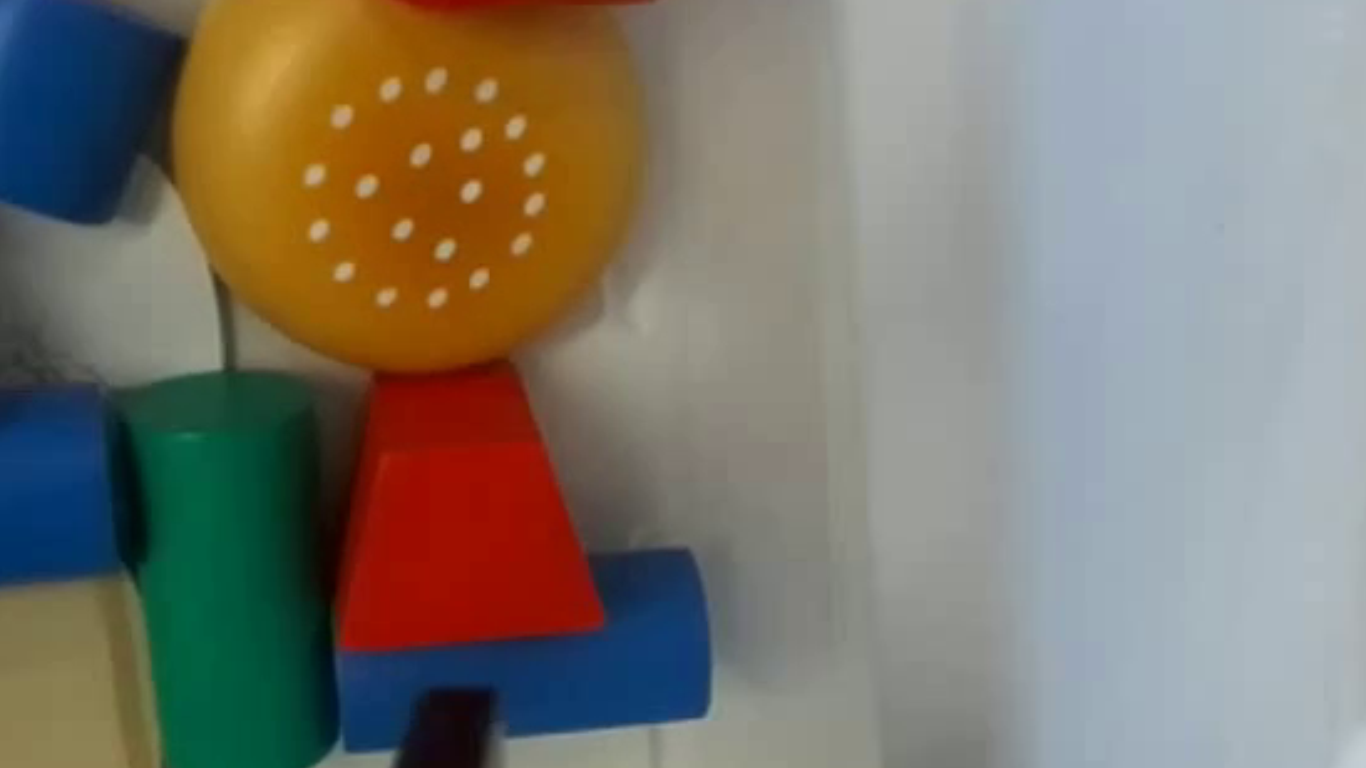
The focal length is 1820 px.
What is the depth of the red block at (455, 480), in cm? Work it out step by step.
Actual size ≈ 4.2 cm
Endpoints: (445, 376), (472, 643)
Size in pixels = √((472 − 445)² + (643 − 376)²) = 268 px
Depth = focal length × actual size ÷ size in pixels = 1820 × 4.2 ÷ 268 = 28.5 cm
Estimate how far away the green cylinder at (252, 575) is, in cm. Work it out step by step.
Actual size ≈ 2.8 cm
Endpoints: (139, 588), (324, 568)
Size in pixels = √((324 − 139)² + (588 − 568)²) = 186 px
Depth = focal length × actual size ÷ size in pixels = 1820 × 2.8 ÷ 186 = 27.4 cm
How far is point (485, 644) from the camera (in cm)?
28.5
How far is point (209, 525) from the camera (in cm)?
27.2
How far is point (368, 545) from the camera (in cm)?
26.7
